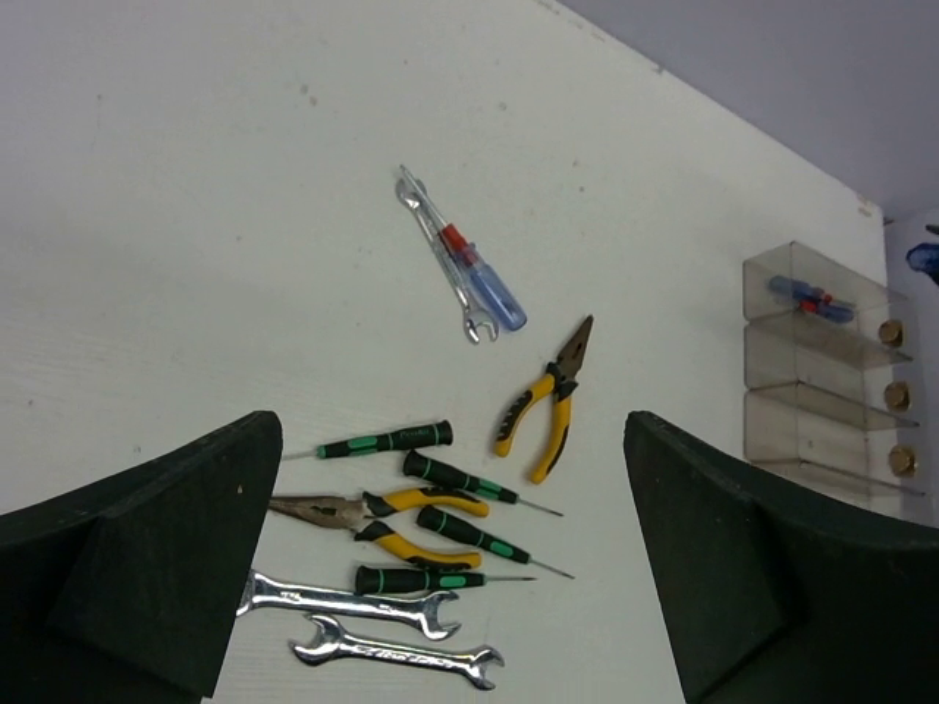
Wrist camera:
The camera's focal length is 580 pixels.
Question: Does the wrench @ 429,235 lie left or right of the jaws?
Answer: Left, I think.

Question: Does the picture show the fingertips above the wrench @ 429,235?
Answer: No.

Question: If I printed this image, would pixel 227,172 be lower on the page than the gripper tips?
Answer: No.

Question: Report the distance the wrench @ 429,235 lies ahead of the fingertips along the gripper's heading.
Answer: About 290 mm.

